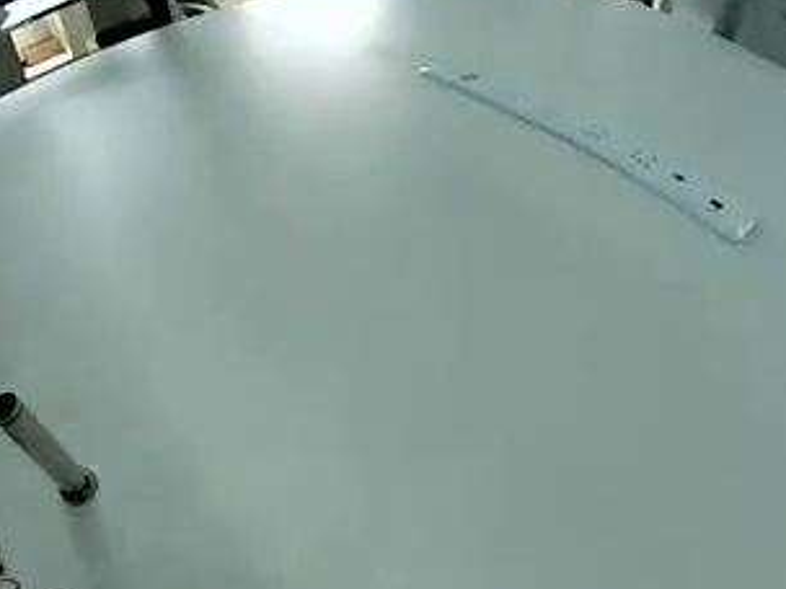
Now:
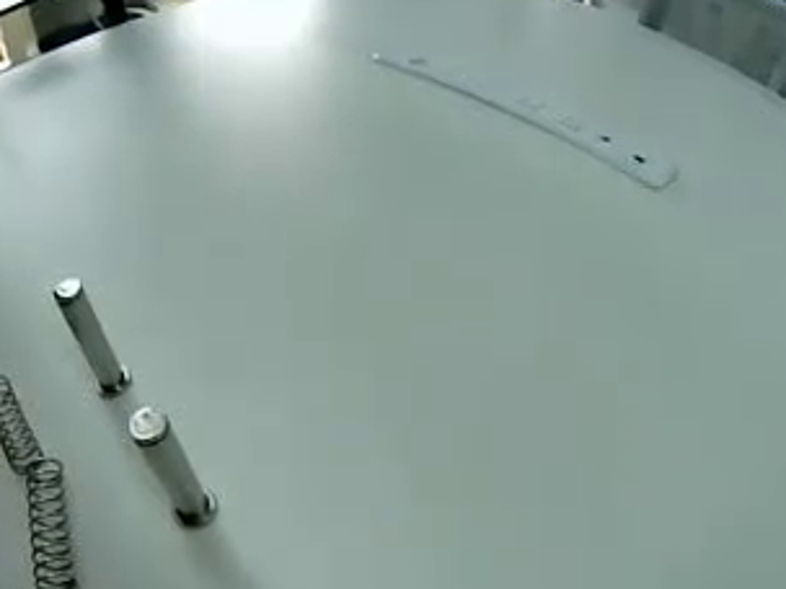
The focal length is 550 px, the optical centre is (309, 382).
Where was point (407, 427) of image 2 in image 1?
[400, 579]
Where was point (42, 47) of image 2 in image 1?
[99, 43]
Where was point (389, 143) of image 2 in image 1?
[428, 183]
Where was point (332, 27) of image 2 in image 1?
[383, 37]
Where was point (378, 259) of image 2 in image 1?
[397, 345]
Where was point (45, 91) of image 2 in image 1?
[69, 106]
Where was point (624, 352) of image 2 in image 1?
[680, 480]
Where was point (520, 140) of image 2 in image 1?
[582, 181]
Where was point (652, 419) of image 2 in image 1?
[699, 573]
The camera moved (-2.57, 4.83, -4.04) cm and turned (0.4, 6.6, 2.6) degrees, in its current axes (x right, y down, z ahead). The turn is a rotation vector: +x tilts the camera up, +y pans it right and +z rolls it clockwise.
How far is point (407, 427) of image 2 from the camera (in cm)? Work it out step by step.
In image 1: (400, 579)
Lens distortion: too large to triangulate
Estimated depth ≈ 21.6 cm
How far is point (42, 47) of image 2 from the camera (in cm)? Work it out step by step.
In image 1: (99, 43)
Lens distortion: too large to triangulate
Estimated depth ≈ 196.3 cm
